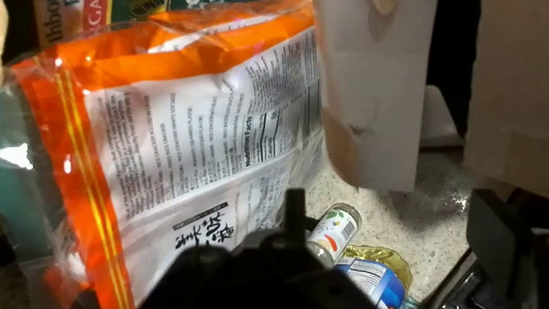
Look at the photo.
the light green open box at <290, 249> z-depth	Not in view.
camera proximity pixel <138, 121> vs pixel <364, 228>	Pixel <138, 121>.
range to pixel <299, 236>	128 millimeters.
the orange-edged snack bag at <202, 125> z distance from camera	316 millimeters.
